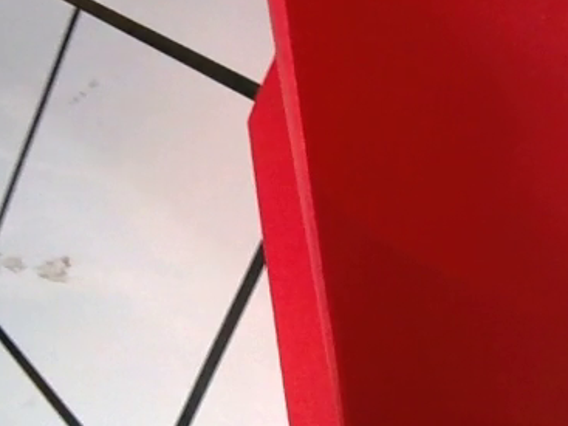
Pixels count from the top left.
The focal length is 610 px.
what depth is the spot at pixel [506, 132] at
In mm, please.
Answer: 99 mm
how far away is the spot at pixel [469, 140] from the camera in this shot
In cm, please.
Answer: 10.2 cm
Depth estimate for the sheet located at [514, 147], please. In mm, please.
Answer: 98 mm
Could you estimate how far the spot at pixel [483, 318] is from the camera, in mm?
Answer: 98 mm
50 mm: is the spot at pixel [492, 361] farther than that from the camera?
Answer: yes
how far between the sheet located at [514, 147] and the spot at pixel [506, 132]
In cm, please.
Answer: 0.3 cm
